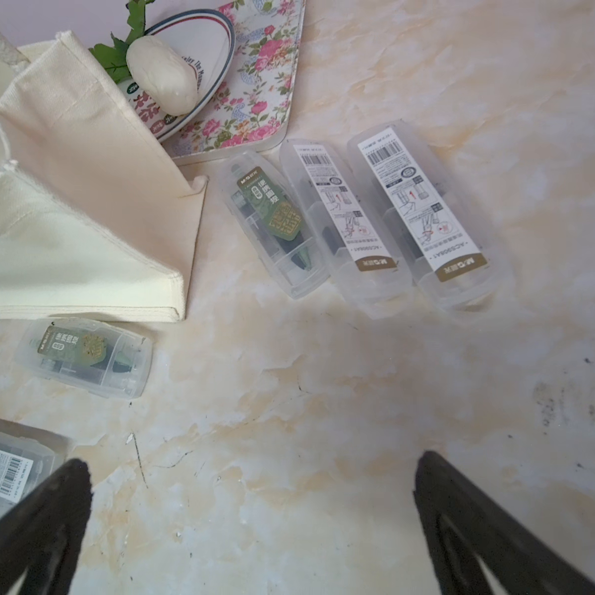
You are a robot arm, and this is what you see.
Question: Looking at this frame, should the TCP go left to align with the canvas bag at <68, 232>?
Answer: yep

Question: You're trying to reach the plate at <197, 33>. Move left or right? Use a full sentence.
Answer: Measured against the claw, the plate at <197, 33> lies left.

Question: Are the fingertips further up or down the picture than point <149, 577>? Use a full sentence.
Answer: In the picture, the fingertips appear further up.

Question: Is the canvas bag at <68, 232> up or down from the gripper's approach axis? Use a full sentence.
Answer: In the gripper's frame, the vertical direction toward the canvas bag at <68, 232> is up.

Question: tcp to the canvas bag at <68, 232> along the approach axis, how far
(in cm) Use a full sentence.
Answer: The gripper's remaining advance to be level with the canvas bag at <68, 232> is 12.0 cm.

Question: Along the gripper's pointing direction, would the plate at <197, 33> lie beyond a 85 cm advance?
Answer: nope

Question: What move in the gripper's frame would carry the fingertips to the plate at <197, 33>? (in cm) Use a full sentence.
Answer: In the end effector's own frame, reaching the plate at <197, 33> takes a move of 6.6 cm left, 15.7 cm up and 38.8 cm forward.

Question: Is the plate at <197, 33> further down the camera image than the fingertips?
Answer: Nope.

